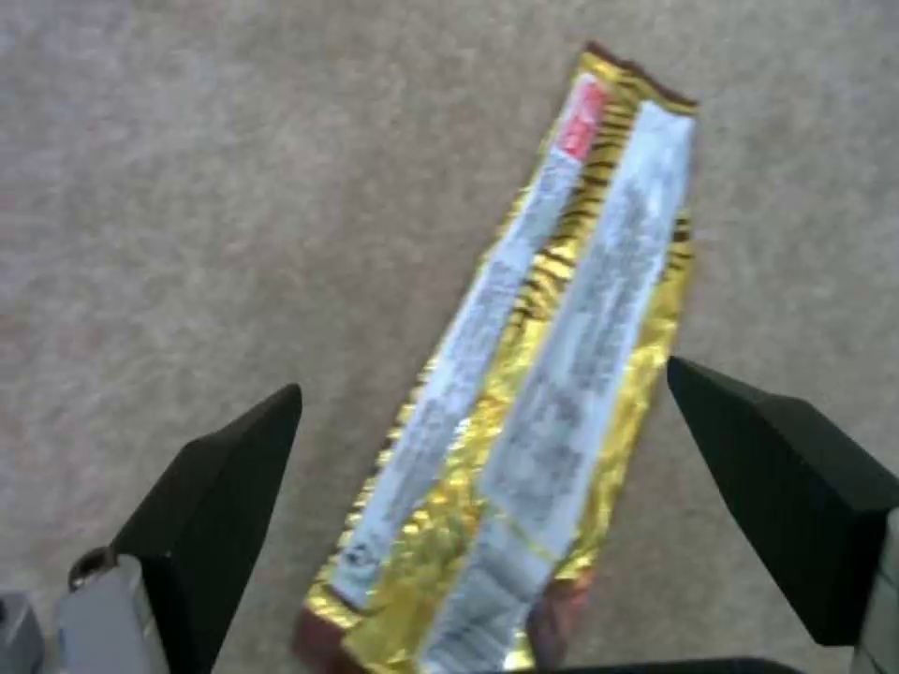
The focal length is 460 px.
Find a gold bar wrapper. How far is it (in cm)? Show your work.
Position in the image: (538, 375)
Opposite edges: (435, 348), (632, 448)
Apparent span = √((632 - 435)² + (448 - 348)²) = 221 px
Physical span ≈ 7.1 cm
Depth = focal length × physical span / apparent span = 460 × 7.1 / 221 = 14.8 cm
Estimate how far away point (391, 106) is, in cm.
18.2
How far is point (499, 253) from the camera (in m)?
0.167
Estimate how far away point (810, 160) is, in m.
0.196
